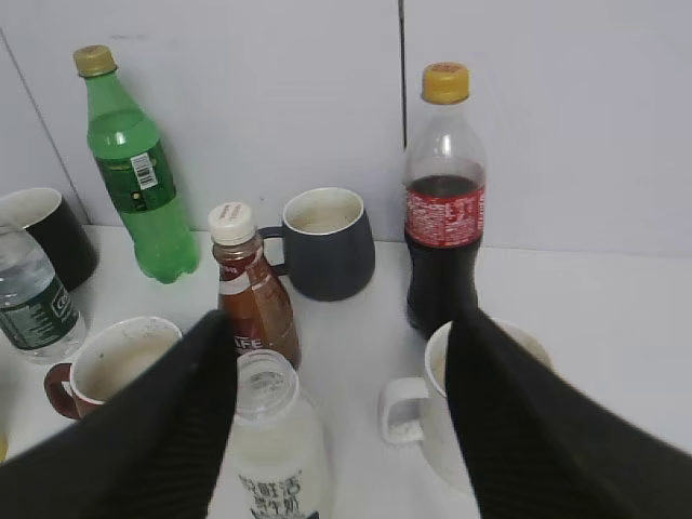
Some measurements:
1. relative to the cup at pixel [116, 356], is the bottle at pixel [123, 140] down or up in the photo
Up
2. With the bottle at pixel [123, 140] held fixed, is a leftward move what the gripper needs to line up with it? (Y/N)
Y
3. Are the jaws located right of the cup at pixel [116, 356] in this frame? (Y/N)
Y
